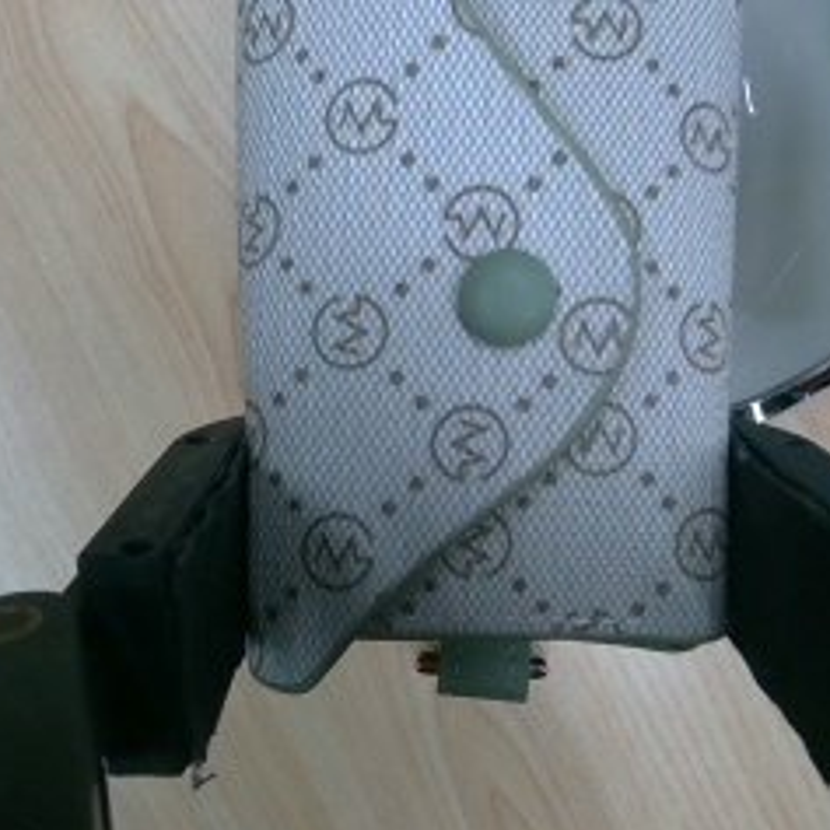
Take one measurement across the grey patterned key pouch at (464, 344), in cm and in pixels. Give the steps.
True span ≈ 5.4 cm
Edges: (246, 344), (726, 344)
Span in pixels = 726 - 246 = 480 px
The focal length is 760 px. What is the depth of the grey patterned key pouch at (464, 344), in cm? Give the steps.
Distance from the camera = focal length × true span / span in pixels = 760 × 5.4 / 480 = 8.6 cm
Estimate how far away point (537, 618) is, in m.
0.086
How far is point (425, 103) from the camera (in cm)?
8.1
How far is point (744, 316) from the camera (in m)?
0.136
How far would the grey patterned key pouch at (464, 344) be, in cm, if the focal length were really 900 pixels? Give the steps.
Distance from the camera = focal length × true span / span in pixels = 900 × 5.4 / 480 = 10.1 cm
